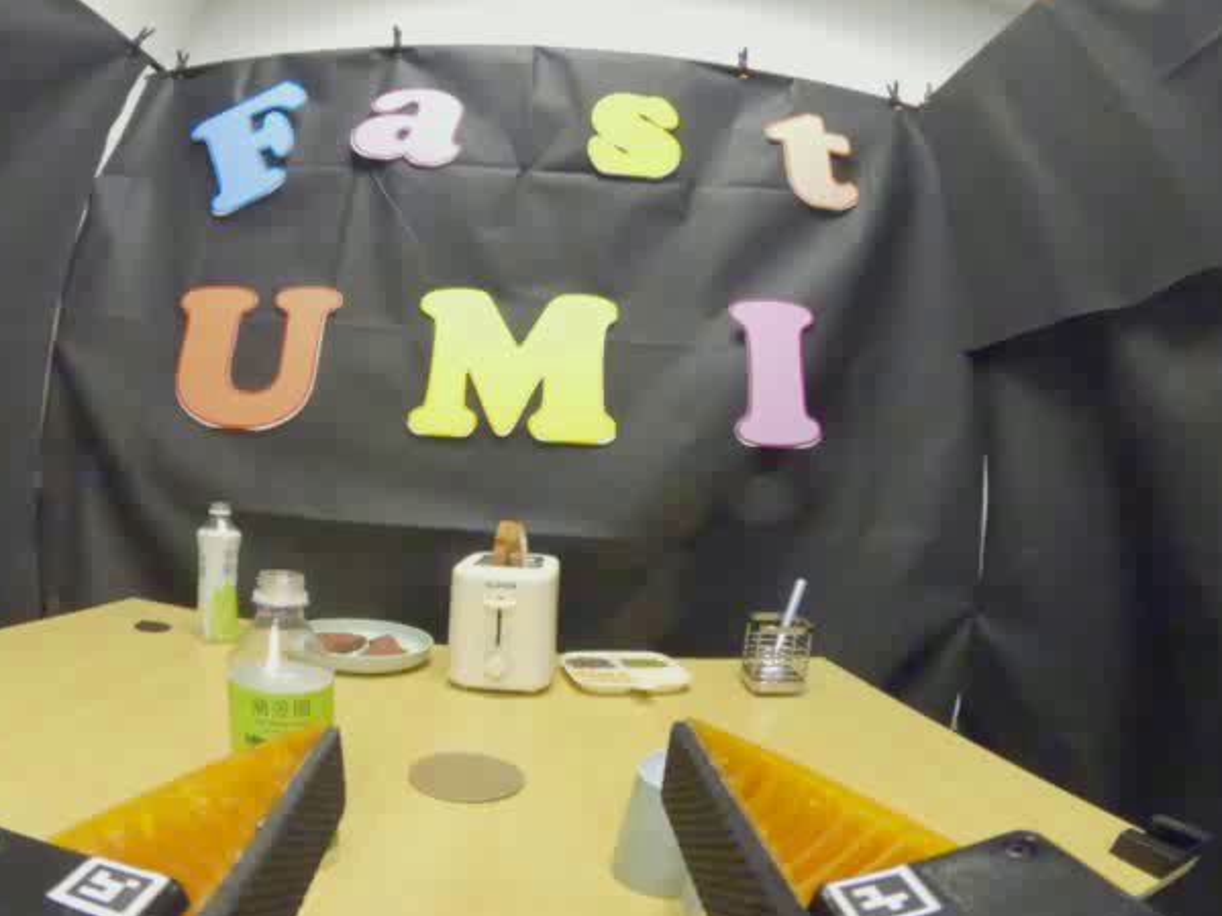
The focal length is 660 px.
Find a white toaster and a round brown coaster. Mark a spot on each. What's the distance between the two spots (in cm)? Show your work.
White toaster: pixel (504, 594), depth ≈ 76.1 cm
Round brown coaster: pixel (460, 774), depth ≈ 51.5 cm
Gap in the image plane ≈ 14.0 cm
Depth gap = 76.1 - 51.5 = 24.6 cm
Total distance = sqrt(gap in the image plane^2 + depth gap^2) = sqrt(14.0^2 + 24.6^2) = 28.3 cm
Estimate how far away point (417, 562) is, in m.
1.08
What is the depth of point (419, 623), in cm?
107.0
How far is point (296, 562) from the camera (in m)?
1.08
